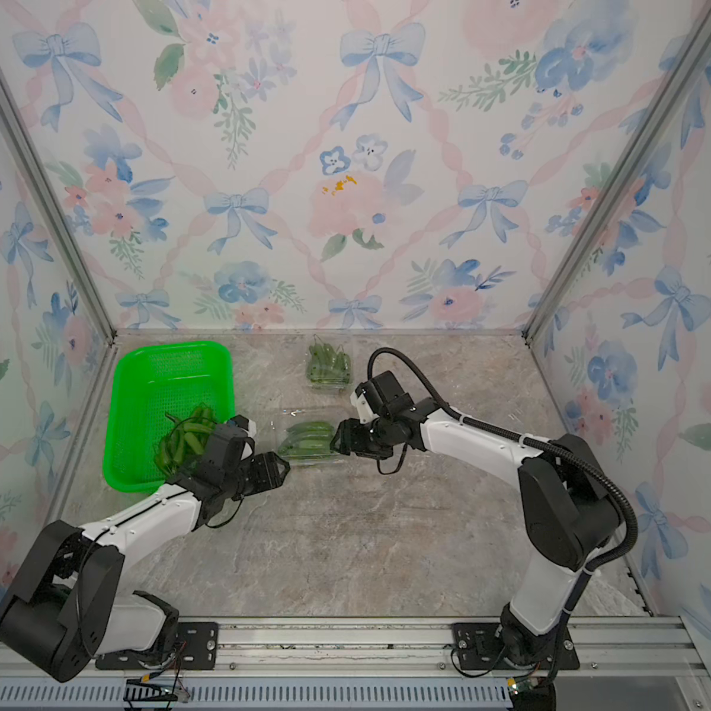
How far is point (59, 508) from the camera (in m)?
0.938
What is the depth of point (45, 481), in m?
0.979
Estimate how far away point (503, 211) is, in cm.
98.7
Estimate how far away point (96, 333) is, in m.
1.218
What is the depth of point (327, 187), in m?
0.954
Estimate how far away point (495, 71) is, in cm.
78.8
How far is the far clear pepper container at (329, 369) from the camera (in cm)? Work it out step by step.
True size: about 12.8 cm
Opposite edges: (304, 364), (354, 374)
Apparent size = sqrt((354 - 304)^2 + (374 - 364)^2) = 51 px
Focal length: about 440 px
Depth = focal length * true size / apparent size = 440 * 12.8 / 51 = 110.4 cm
